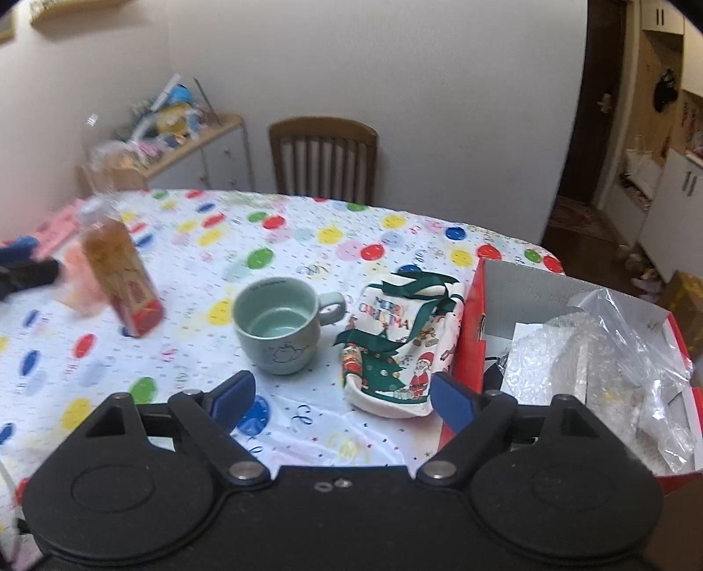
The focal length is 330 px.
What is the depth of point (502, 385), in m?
0.277
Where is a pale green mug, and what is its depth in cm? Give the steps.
Pixel: (277, 316)
Edge pixels: (250, 359), (307, 284)
Apparent size = √((307 − 250)² + (359 − 284)²) = 94 px
True size ≈ 9.6 cm
Depth = focal length × true size / apparent size = 330 × 9.6 / 94 = 33.7 cm
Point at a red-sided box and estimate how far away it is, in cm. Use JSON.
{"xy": [509, 294], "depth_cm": 32.8}
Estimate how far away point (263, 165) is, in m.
1.296
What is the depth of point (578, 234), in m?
2.000
